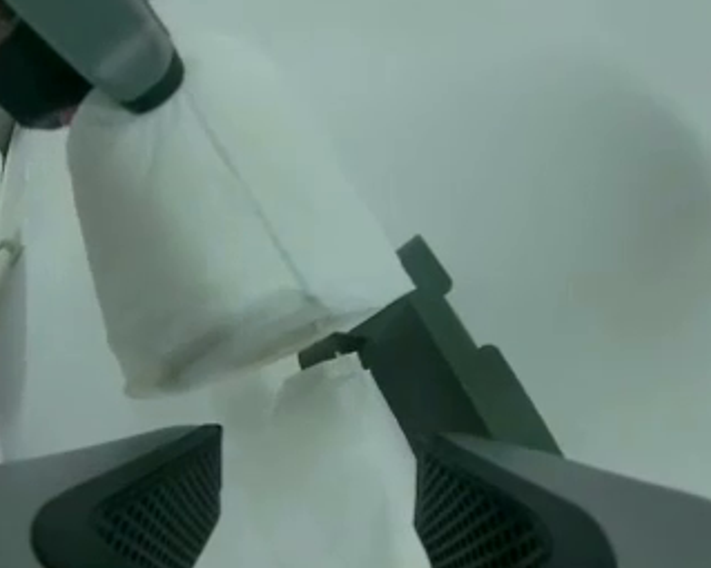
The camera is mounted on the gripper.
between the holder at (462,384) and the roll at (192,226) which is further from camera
The holder.

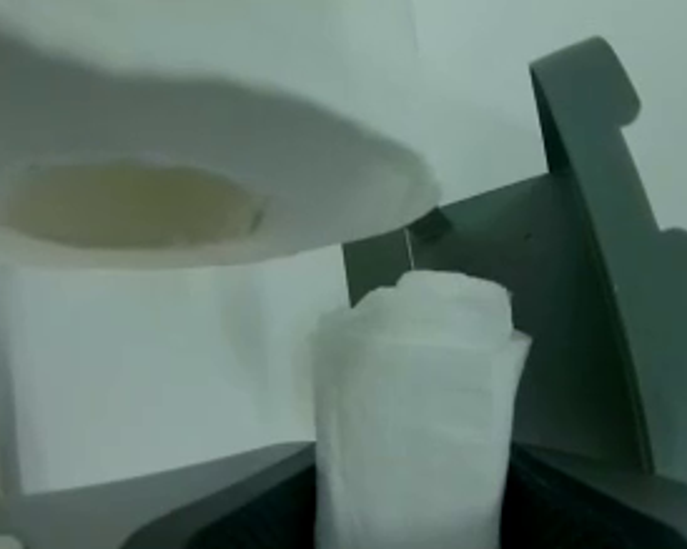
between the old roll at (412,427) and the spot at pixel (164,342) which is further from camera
The spot at pixel (164,342).

